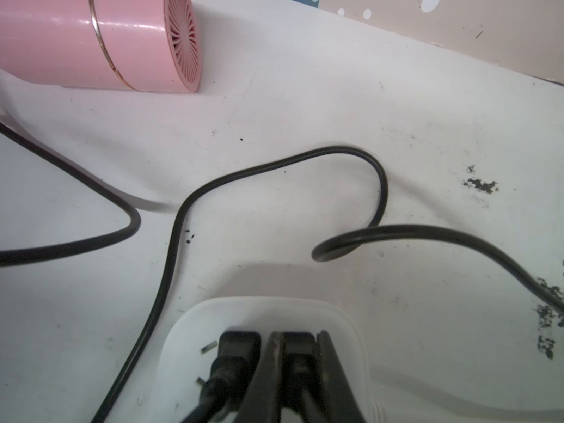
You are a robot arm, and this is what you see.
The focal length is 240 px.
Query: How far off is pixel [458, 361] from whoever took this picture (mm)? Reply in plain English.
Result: Measured from the camera, pixel [458, 361] is 138 mm away.
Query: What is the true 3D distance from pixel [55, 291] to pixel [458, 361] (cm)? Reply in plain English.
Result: Measured point to point, pixel [55, 291] and pixel [458, 361] are 24.1 cm apart.
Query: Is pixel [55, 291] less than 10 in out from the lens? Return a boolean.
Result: true
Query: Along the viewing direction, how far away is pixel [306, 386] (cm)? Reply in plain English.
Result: Pixel [306, 386] lies at roughly 7.8 cm from the camera.
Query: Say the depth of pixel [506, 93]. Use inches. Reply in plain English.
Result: The camera sees pixel [506, 93] at a depth of 8.3 in.
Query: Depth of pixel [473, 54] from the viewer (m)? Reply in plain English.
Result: In this image, the depth of pixel [473, 54] is roughly 0.247 m.
